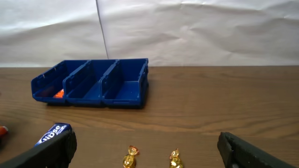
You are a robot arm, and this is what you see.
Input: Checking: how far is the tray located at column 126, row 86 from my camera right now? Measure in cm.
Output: About 49.1 centimeters from the camera.
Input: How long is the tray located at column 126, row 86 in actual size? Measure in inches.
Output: Maybe 12.2 inches.
